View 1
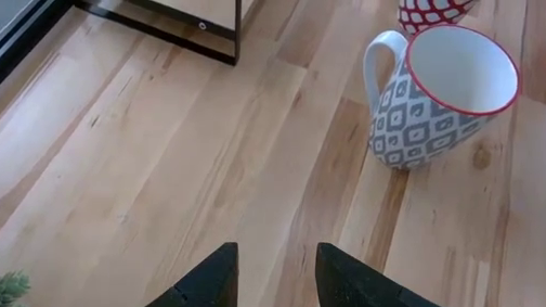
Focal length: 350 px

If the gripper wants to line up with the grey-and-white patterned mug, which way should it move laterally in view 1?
right
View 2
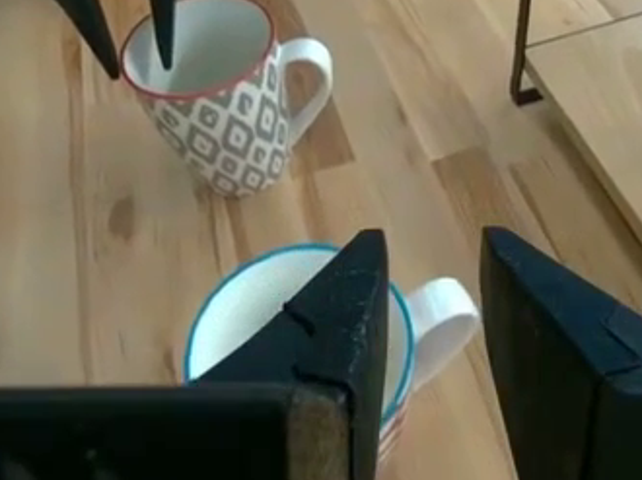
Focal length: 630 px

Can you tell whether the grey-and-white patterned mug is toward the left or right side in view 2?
left
